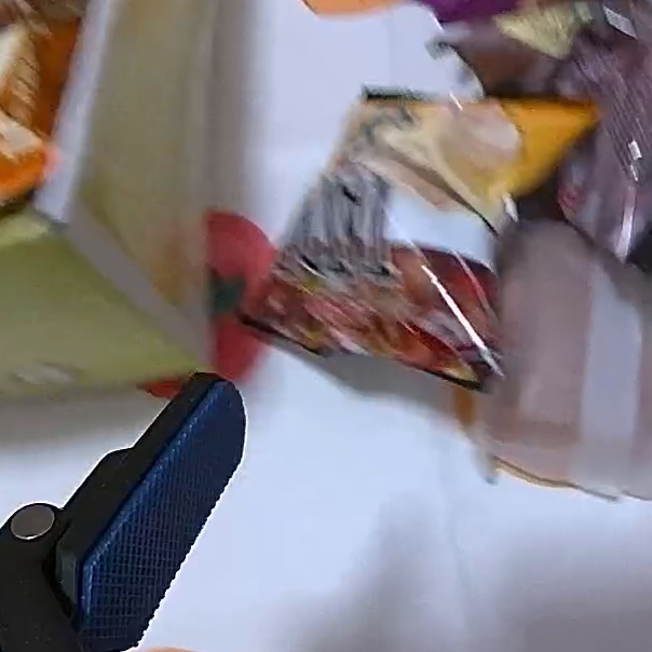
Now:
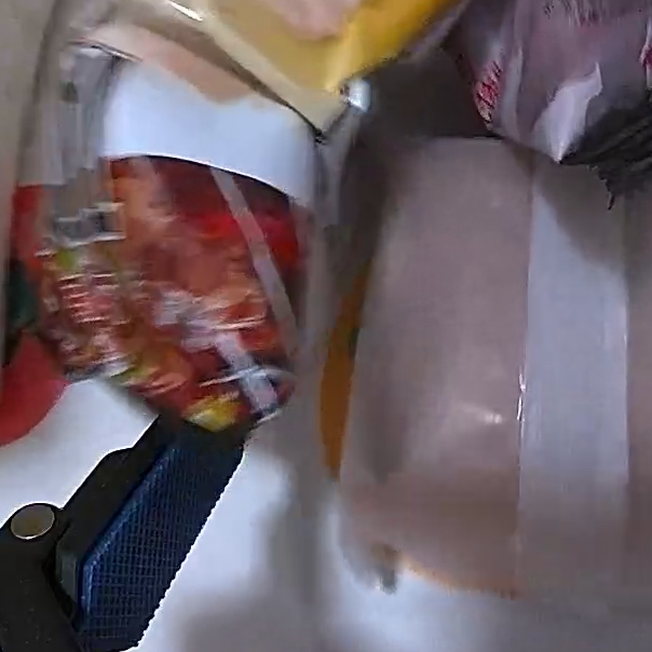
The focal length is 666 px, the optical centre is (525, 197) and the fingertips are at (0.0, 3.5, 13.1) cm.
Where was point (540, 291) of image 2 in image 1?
[596, 319]
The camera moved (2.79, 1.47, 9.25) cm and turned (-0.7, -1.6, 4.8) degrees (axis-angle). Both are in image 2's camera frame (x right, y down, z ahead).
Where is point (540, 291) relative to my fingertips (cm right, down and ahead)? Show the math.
In image 1: (596, 319)
Lens distortion: small
Corrected for the turn = (596, 319) rotated by (0.7, 1.6, -4.8) degrees = (624, 304)
Shift in x = 624 - 540 = 84 px
Pixels from centre = 624 - 525 = 99 px
Depth = (focal length * move right - pixels from centre * move ahead) / shift = (666 * 2.79 - 99 * 9.25) / 84 = (1858.14 - 915.75) / 84 = 942.39 / 84 = 11.2 cm
Right of the camera = (x - centre x) * depth / focal length = (540 - 525) * 11.2 / 666 = 0.3 cm
Down from the camera = (y - centre y) * depth / focal length = (291 - 197) * 11.2 / 666 = 1.6 cm
From the fingertips = (right, down, depth) - fingertips = (0.3, 1.6, 11.2) - (0.0, 3.5, 13.1) = (0.3, -1.9, -1.9) cm
Between the fingers? no
